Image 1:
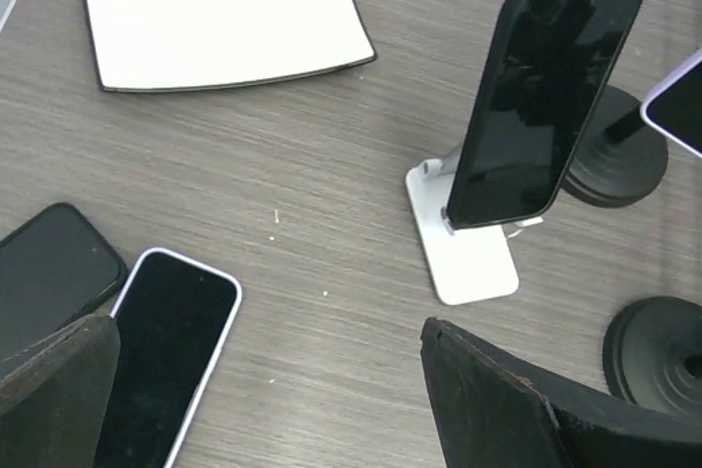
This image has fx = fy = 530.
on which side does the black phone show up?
Right.
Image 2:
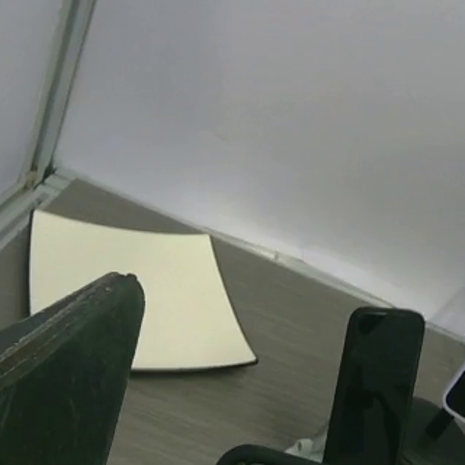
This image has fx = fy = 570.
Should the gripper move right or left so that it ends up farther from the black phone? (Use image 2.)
Left.
